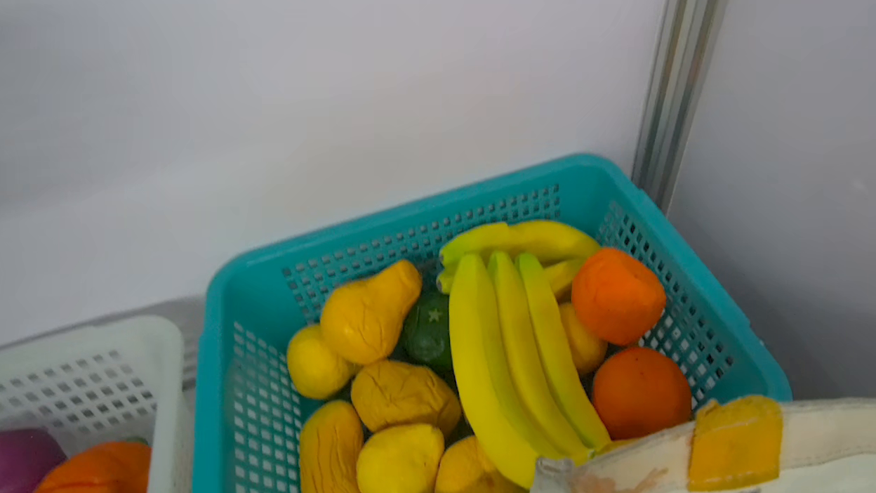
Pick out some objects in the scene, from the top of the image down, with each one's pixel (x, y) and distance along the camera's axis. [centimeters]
1. yellow banana: [551, 241], 41.6 cm
2. yellow banana: [560, 276], 39.9 cm
3. orange fruit: [615, 296], 34.8 cm
4. yellow squash: [362, 320], 36.2 cm
5. green avocado: [425, 339], 38.2 cm
6. yellow lemon: [588, 351], 37.5 cm
7. yellow banana: [524, 362], 33.3 cm
8. yellow lemon: [315, 371], 37.4 cm
9. yellow banana: [561, 374], 34.8 cm
10. orange fruit: [638, 392], 33.2 cm
11. yellow squash: [385, 393], 34.9 cm
12. yellow banana: [492, 406], 30.7 cm

